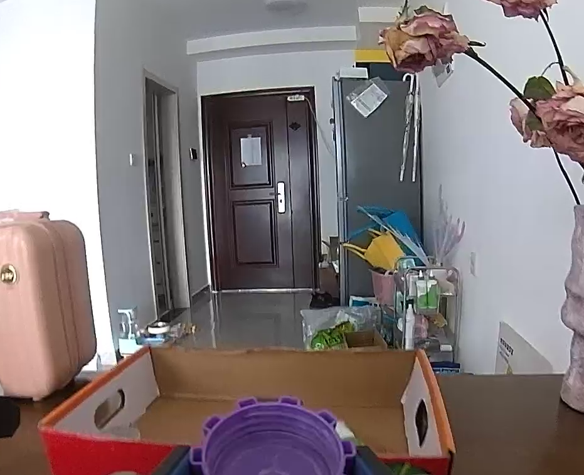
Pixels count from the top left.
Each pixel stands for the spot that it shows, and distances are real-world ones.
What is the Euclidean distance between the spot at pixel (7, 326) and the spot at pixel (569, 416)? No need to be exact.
Around 696 millimeters, point to point.
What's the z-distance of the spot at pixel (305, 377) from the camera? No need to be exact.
Looks like 510 millimeters.
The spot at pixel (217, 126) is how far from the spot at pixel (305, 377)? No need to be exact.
About 4595 millimeters, straight-line.
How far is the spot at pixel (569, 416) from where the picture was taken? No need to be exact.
Looks like 445 millimeters.
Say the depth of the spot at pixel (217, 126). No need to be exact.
4830 millimeters or so.
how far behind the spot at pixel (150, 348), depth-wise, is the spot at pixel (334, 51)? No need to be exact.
Looks like 4022 millimeters.
